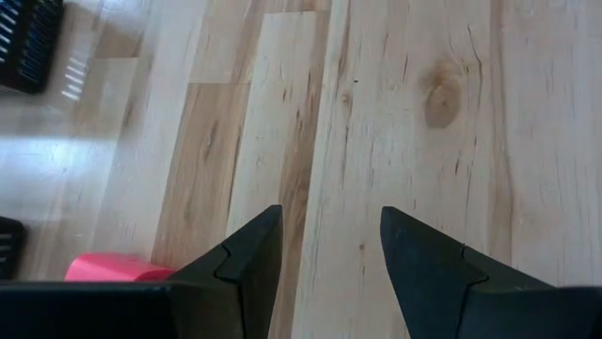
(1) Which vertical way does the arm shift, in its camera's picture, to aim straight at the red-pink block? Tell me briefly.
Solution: Down from the camera's view.
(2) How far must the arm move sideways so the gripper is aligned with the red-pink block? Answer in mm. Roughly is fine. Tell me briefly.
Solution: 112 mm left.
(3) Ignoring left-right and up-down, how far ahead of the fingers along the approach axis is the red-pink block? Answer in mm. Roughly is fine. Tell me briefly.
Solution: Estimated 27 mm.
